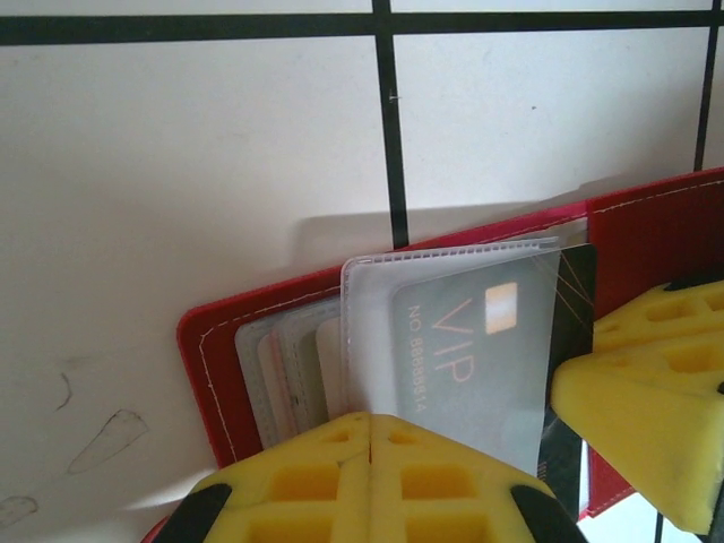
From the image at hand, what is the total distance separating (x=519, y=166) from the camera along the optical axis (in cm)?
10.6

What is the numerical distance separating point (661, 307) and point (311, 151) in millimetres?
98

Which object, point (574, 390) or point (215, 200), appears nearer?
point (215, 200)

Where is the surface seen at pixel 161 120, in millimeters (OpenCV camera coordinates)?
(-34, -26, 76)

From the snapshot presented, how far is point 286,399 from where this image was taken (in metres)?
0.090

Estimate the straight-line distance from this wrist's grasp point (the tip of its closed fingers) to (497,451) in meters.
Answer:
0.039

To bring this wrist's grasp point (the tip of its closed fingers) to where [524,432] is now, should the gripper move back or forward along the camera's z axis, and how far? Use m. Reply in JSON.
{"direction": "forward", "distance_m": 0.020}

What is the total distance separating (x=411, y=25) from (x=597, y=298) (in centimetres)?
8.4

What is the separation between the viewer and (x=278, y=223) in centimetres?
8.8

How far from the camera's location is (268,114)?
0.270 ft

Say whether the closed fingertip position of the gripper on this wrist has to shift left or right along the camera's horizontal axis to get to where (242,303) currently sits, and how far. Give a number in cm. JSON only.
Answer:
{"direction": "left", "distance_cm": 2.4}

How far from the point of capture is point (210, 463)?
0.094 meters

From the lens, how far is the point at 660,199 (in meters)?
0.121

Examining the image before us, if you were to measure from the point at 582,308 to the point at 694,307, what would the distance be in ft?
0.091

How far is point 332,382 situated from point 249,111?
0.055 meters

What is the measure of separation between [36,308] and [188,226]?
2.8 centimetres

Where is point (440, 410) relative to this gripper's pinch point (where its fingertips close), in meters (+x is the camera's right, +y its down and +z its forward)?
(0.017, -0.003, 0.008)

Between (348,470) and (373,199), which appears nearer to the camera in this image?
(348,470)

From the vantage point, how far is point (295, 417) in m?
0.092

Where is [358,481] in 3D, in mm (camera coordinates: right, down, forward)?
(0, 30, 64)

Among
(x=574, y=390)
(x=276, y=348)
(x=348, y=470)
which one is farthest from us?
(x=574, y=390)

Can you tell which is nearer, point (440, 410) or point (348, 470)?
point (348, 470)

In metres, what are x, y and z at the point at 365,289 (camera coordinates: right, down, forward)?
(0.001, 0.003, 0.088)

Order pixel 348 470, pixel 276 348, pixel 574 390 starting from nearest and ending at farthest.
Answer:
1. pixel 348 470
2. pixel 276 348
3. pixel 574 390

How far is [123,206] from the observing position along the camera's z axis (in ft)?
0.251

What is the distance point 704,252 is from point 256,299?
132 mm

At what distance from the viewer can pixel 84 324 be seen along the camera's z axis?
78mm
